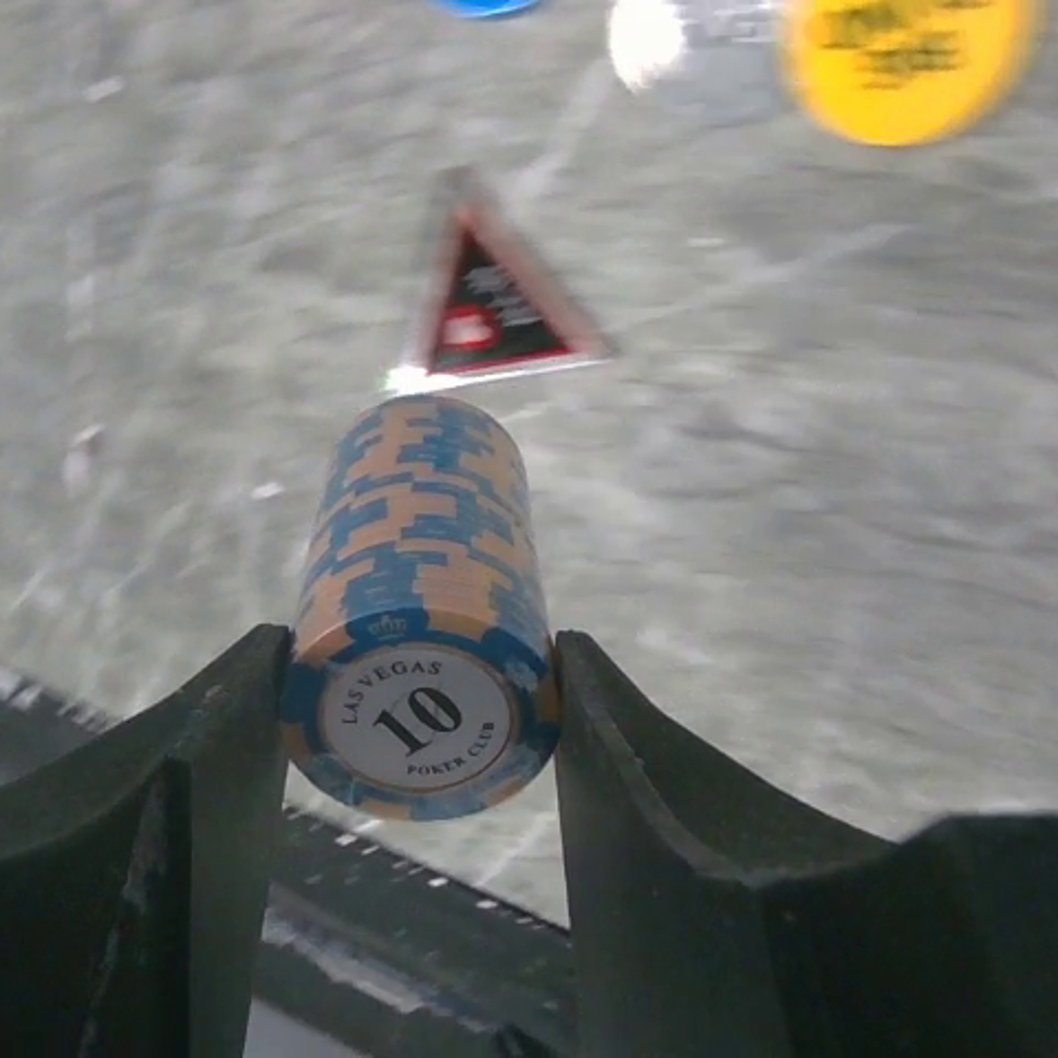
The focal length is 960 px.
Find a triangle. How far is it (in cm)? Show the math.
Pixel: (501, 329)
Endpoints: (470, 172), (502, 379)
Size in the image = √((502 - 470)² + (379 - 172)²) = 209 px
True size ≈ 6.0 cm
Depth = focal length × true size / size in the image = 960 × 6.0 / 209 = 27.6 cm
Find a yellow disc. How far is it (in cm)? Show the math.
Pixel: (904, 67)
Endpoints: (790, 73), (1021, 73)
Size in the image = 1021 - 790 = 231 px
True size ≈ 5.1 cm
Depth = focal length × true size / size in the image = 960 × 5.1 / 231 = 21.2 cm
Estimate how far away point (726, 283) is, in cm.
25.9
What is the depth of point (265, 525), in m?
0.348
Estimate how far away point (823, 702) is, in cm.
29.0
